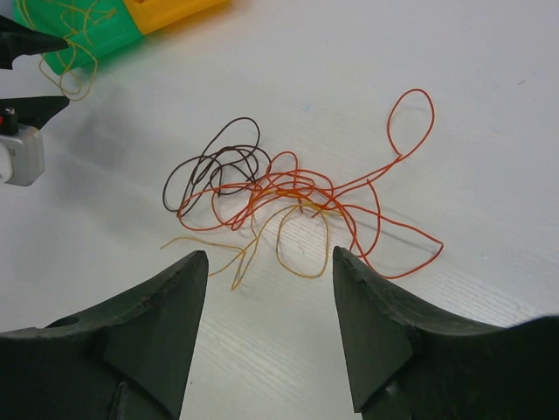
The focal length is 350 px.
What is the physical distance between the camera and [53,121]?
429 millimetres

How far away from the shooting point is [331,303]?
0.964ft

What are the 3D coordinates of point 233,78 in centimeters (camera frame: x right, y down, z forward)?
(-5.2, -14.6, 37.5)

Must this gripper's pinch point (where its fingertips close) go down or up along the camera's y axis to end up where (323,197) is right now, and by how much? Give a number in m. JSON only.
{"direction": "up", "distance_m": 0.033}

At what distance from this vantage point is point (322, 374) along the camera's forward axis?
0.925 feet

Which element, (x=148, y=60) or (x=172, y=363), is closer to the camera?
(x=172, y=363)

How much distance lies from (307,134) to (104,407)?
299 millimetres

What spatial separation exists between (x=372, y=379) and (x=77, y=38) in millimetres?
461

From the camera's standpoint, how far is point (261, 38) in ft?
1.239

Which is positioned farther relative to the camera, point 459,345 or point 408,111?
point 408,111

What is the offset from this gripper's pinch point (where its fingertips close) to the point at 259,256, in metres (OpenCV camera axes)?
(-0.015, 0.022, 0.170)

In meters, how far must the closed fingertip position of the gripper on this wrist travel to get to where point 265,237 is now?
0.174

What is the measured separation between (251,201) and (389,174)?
0.130 m

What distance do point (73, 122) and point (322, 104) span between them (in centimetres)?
30.6

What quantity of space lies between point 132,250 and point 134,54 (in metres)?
0.243

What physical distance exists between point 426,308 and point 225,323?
25.7cm

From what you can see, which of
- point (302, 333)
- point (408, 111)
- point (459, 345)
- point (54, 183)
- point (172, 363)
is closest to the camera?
point (459, 345)

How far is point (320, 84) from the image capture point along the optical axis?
346 mm

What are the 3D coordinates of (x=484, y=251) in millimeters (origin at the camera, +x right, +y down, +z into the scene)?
(162, 31, 273)

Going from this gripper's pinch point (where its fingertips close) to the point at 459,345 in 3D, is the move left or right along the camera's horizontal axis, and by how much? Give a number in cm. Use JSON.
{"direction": "right", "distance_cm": 2.8}

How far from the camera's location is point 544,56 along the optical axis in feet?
0.975

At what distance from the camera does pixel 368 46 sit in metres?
0.342

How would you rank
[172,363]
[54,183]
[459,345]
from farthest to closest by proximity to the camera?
[54,183], [172,363], [459,345]

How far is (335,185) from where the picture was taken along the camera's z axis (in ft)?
1.042

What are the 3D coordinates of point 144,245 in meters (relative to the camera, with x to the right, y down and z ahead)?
(-0.140, 0.034, 0.354)

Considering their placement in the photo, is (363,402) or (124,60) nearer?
(363,402)

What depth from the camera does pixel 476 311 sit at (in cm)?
26.5
